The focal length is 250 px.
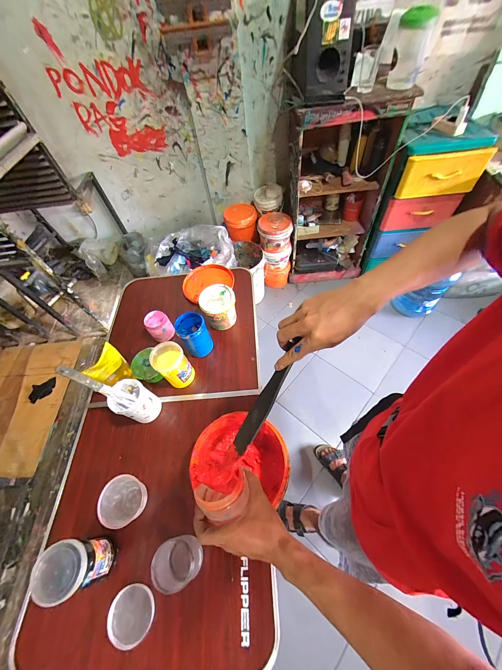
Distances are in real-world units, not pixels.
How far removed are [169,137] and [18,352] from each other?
1.644 meters

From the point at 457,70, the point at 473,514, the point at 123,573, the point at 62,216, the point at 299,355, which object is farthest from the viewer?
the point at 62,216

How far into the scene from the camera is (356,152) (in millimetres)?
1302

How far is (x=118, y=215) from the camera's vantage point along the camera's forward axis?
187.7cm

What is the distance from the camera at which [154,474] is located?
736 millimetres

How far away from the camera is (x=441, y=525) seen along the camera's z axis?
0.896 ft

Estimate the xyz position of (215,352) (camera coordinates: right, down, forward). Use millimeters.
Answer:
(-129, 65, 914)

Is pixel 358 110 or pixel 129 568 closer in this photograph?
pixel 129 568

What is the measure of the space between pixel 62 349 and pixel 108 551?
142.6cm

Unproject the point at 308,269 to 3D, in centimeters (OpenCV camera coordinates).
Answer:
(42.2, -48.3, 186.5)

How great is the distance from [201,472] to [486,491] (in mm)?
348

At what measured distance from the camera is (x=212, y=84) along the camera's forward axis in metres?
1.237

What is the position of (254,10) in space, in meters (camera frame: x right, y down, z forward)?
(0.013, -1.297, 1.007)

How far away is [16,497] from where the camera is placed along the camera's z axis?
1.226 meters

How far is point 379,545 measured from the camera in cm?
42.1

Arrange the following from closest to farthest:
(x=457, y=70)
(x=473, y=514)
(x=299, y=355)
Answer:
(x=473, y=514) < (x=299, y=355) < (x=457, y=70)

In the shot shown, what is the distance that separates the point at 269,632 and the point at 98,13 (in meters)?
2.185

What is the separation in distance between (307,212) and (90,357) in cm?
179.7

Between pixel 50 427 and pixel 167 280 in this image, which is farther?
pixel 50 427

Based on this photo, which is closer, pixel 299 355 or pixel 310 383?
pixel 299 355

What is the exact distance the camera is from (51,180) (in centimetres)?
137.0

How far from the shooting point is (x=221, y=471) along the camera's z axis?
397 mm

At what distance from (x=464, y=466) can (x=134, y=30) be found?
187.1 cm
